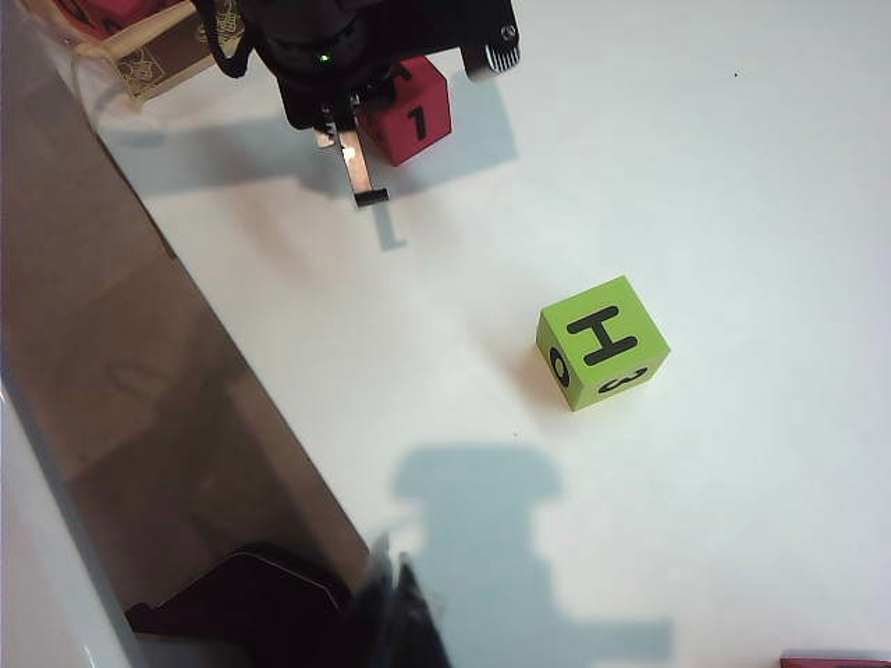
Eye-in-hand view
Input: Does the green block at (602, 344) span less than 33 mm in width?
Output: no
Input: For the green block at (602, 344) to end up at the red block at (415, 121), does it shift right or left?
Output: left
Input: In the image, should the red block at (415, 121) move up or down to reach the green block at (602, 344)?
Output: down
